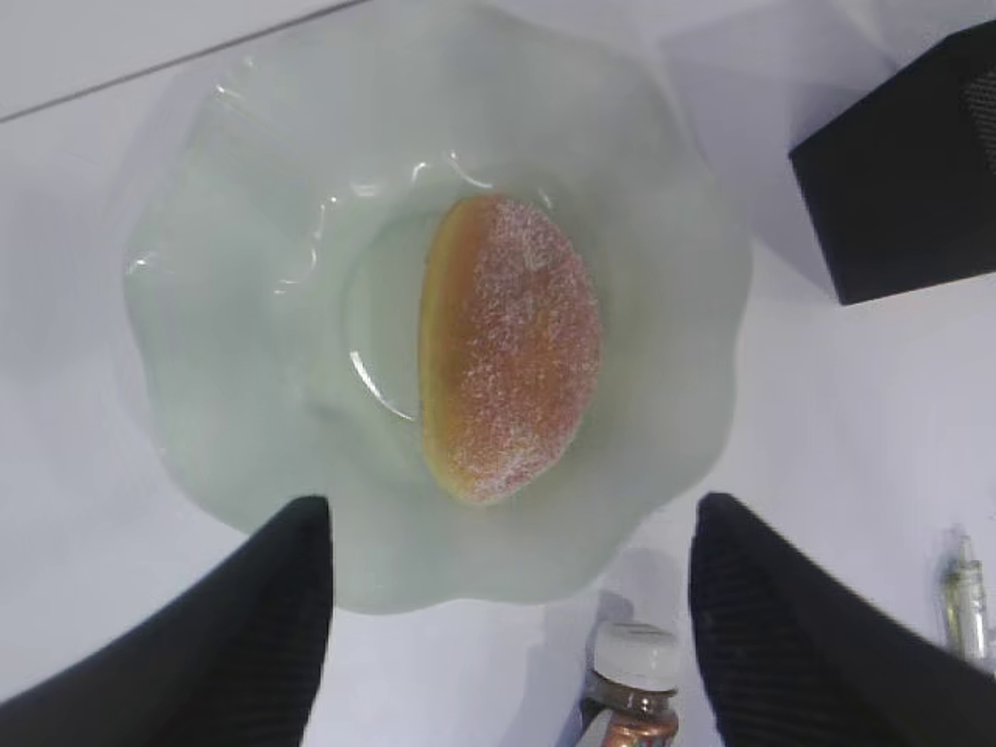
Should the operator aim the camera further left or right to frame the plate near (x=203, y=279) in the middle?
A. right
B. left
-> B.
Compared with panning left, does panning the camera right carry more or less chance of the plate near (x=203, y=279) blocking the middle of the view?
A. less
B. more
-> A.
